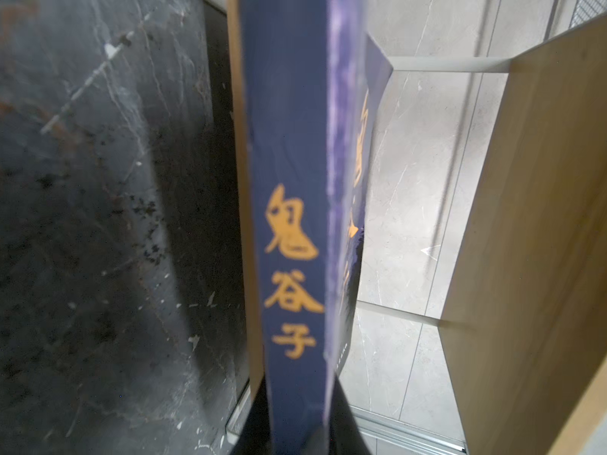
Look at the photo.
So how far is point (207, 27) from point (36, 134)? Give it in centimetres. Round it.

9

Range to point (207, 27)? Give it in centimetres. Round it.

13

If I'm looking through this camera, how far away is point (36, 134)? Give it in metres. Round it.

0.07

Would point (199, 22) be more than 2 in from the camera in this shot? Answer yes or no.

yes

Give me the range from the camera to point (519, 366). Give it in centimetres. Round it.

16

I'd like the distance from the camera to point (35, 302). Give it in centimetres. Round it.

8

